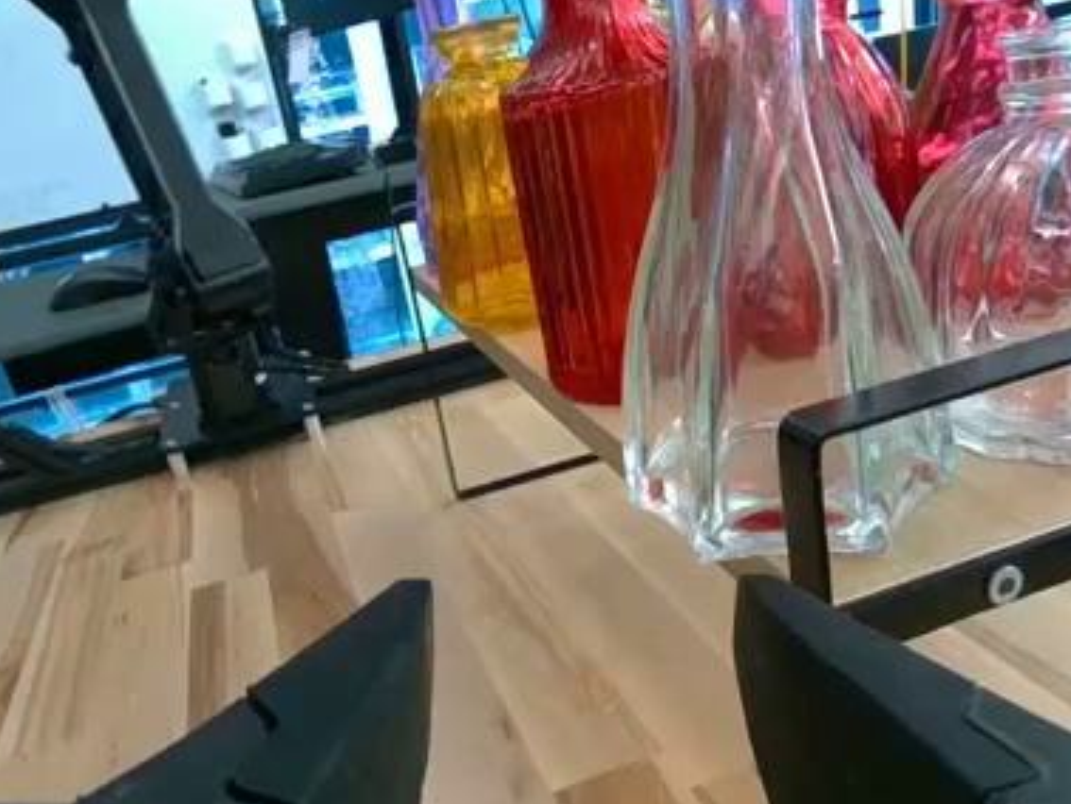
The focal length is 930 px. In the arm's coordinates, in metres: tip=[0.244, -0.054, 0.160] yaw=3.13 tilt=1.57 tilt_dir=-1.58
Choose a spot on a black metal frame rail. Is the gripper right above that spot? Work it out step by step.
Black metal frame rail: at (910, 610)
Going straight down, the gripper lands: below the image
Error right in the image ≈ 0.054 m
Error up in the image ≈ 0.044 m
Image right, in the arm's axes = (cos(yaw), sin(yaw)) = (cos(3.13), sin(3.13)) = (-1.000, 0.012)
Image up, in the arm's axes = (-sin(yaw), cos(yaw)) = (-0.012, -1.000)
Move = error right × image right + error up × image up = 0.054 × (-1.000, 0.012) + 0.044 × (-0.012, -1.000) = (-0.055, -0.043) m
Goal = tip + move = (0.244, -0.054) + (-0.055, -0.043) = (0.189, -0.097) m
Length of the move = √((-0.055)² + (-0.043)²) = 0.070 m
Lined up (within 0.02 m)? 0.070 ≥ 0.02, so no
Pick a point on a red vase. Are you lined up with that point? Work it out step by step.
Red vase: at (587, 97)
Going straight down, the gripper lands: below the image
Error right in the image ≈ 0.020 m
Error up in the image ≈ 0.156 m
Image right, in the arm's axes = (cos(yaw), sin(yaw)) = (cos(3.13), sin(3.13)) = (-1.000, 0.012)
Image up, in the arm's axes = (-sin(yaw), cos(yaw)) = (-0.012, -1.000)
Move = error right × image right + error up × image up = 0.020 × (-1.000, 0.012) + 0.156 × (-0.012, -1.000) = (-0.022, -0.156) m
Goal = tip + move = (0.244, -0.054) + (-0.022, -0.156) = (0.222, -0.210) m
Length of the move = √((-0.022)² + (-0.156)²) = 0.158 m
Lined up (within 0.02 m)? 0.158 ≥ 0.02, so no
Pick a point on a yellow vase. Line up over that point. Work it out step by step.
Yellow vase: at (488, 295)
Going straight down, the gripper lands: below the image
Error right in the image ≈ -0.019 m
Error up in the image ≈ 0.270 m
Image right, in the arm's axes = (cos(yaw), sin(yaw)) = (cos(3.13), sin(3.13)) = (-1.000, 0.012)
Image up, in the arm's axes = (-sin(yaw), cos(yaw)) = (-0.012, -1.000)
Move = error right × image right + error up × image up = -0.019 × (-1.000, 0.012) + 0.270 × (-0.012, -1.000) = (0.016, -0.270) m
Goal = tip + move = (0.244, -0.054) + (0.016, -0.270) = (0.260, -0.324) m
Length of the move = √(0.016² + (-0.270)²) = 0.270 m
Lined up to begin with (within 0.02 m)? 0.270 ≥ 0.02, so no
